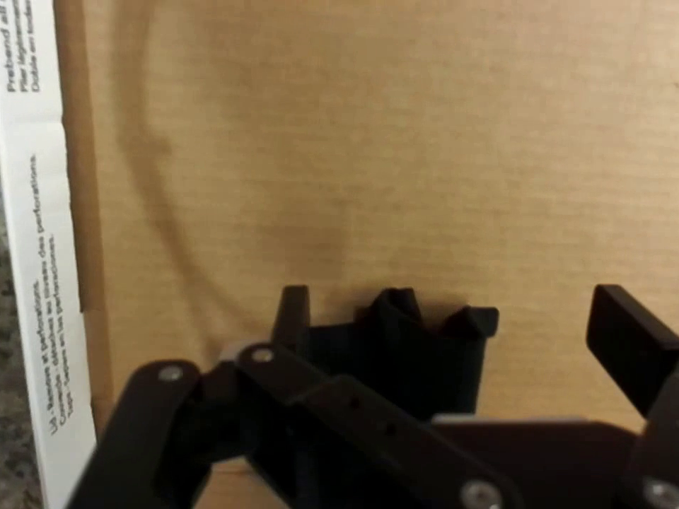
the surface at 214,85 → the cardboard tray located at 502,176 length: 0.123 m
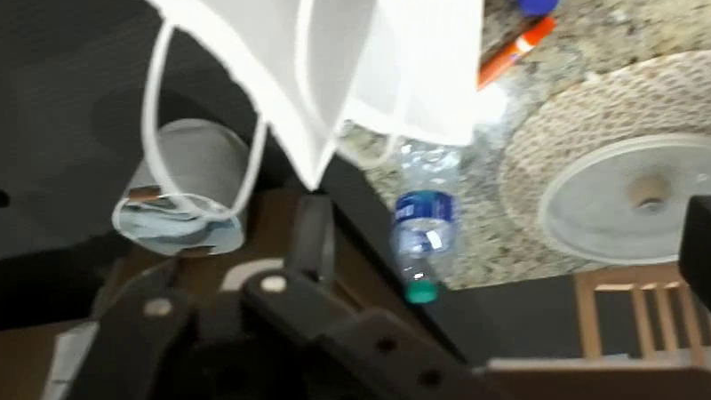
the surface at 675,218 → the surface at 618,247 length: 0.082 m
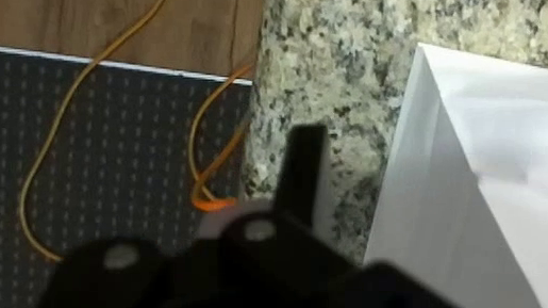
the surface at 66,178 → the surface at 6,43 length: 0.233 m
